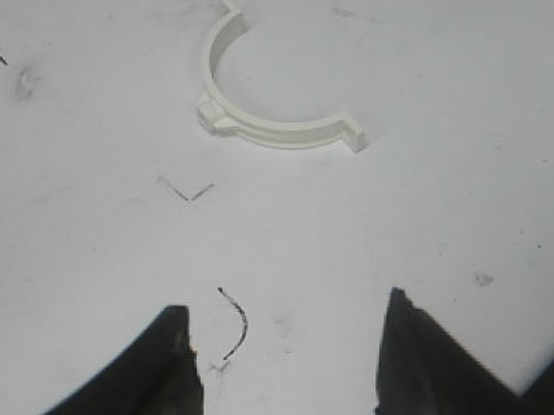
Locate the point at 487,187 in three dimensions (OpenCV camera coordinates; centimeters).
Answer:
(12.8, -1.2, 40.9)

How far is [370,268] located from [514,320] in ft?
0.270

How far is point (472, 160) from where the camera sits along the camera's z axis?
1.376 ft

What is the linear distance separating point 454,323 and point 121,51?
291 millimetres

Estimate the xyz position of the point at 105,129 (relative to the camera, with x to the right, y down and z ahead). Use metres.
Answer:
(-0.112, -0.051, 0.441)

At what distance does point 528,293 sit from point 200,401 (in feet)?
0.960

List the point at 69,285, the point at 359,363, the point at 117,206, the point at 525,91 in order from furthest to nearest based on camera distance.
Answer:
the point at 525,91
the point at 117,206
the point at 69,285
the point at 359,363

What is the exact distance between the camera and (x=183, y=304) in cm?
37.6

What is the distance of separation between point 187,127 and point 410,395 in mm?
356

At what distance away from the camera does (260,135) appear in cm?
42.5

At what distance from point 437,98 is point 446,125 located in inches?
0.93

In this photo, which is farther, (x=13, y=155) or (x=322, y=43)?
(x=322, y=43)

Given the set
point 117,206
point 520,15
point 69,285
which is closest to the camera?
point 69,285

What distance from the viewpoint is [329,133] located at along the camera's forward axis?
0.422m

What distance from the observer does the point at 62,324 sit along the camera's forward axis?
0.372 metres

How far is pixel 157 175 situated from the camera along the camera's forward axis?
1.383 feet

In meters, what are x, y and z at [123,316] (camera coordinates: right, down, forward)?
(-0.084, 0.060, 0.374)

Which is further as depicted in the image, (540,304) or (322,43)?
(322,43)

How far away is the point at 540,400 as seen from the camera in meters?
0.340

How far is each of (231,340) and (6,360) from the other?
119 millimetres

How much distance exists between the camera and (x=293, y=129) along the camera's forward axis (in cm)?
41.5

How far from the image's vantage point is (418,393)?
9.9 cm

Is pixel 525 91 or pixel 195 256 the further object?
pixel 525 91
